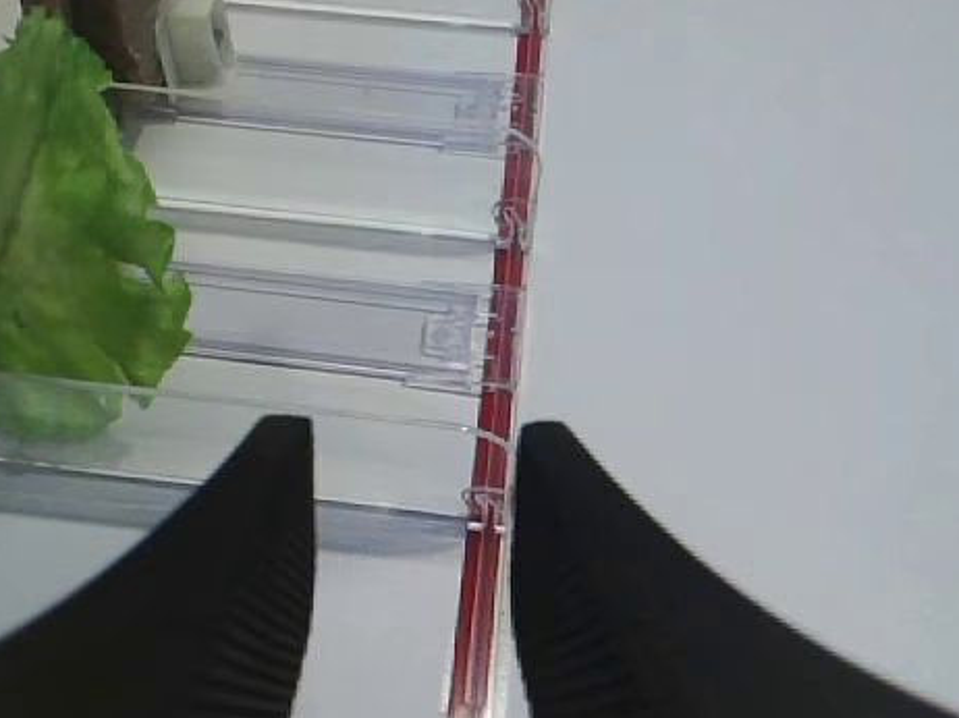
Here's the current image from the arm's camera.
Q1. From the camera's viewpoint, is the red strip at x=484, y=563 to the left of the gripper?
A) No B) Yes
A1. A) No

Q2. If the robot picked up the lettuce at x=28, y=258, which horizontal direction would it need to carry it to reach the red strip at x=484, y=563?
A) left B) right
A2. B) right

Q3. Ignoring horizontal offset, is the lettuce at x=28, y=258 down or up from the red strip at x=484, y=563 in the frame?
A) up B) down
A3. A) up

